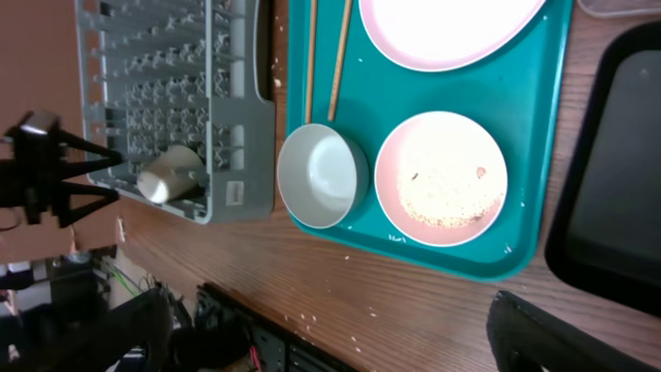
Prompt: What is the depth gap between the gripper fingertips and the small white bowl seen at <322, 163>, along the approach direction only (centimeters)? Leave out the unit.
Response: 32.8

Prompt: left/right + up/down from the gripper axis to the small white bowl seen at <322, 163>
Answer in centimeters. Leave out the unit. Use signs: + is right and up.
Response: (-0.9, -8.2)

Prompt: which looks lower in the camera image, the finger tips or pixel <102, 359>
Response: pixel <102, 359>

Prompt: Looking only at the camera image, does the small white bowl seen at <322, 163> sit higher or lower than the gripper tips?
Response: higher

